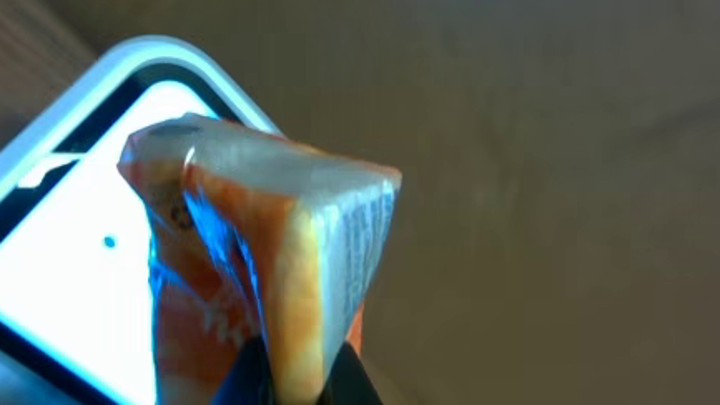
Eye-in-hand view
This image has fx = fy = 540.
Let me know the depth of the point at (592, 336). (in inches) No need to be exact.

The camera is 12 inches from the point at (592, 336).

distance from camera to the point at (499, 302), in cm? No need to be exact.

The point at (499, 302) sits about 29 centimeters away.

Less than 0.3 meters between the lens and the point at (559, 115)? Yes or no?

Yes

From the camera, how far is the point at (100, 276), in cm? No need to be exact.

It's roughly 12 centimeters from the lens.

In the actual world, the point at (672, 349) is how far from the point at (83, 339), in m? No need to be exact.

Roughly 0.28 meters in a straight line.

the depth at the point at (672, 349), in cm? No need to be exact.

Its depth is about 29 centimeters.

